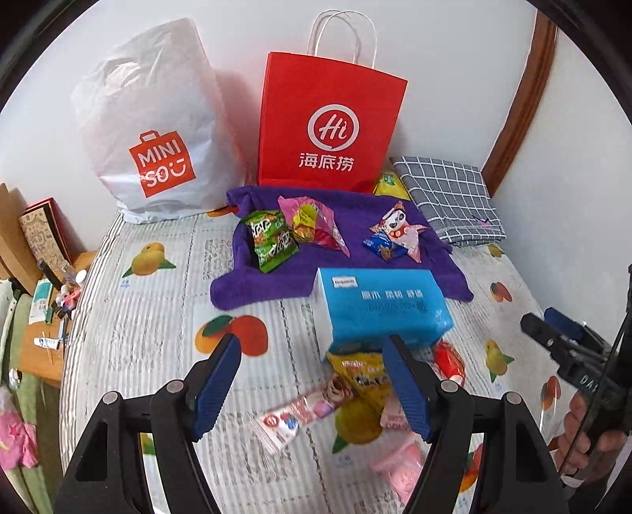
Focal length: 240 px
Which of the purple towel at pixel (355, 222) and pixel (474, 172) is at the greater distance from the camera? Out of the purple towel at pixel (355, 222) and pixel (474, 172), the one further from the camera is pixel (474, 172).
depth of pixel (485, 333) The camera sees pixel (485, 333) at a depth of 12.2 inches.
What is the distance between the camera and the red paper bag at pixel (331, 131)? The distance from the camera to the red paper bag at pixel (331, 131) is 13.4 inches.
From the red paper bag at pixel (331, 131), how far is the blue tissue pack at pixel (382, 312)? A straight line from the red paper bag at pixel (331, 131) to the blue tissue pack at pixel (382, 312) would be 11.5 inches long.
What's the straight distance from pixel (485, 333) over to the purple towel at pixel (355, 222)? A string stretched from pixel (485, 333) to the purple towel at pixel (355, 222) would measure 11.8 inches.
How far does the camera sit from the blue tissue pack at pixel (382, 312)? The camera sees the blue tissue pack at pixel (382, 312) at a depth of 9.3 inches.
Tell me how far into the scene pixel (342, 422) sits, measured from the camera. Pixel (342, 422) appears at a camera distance of 8.2 inches.
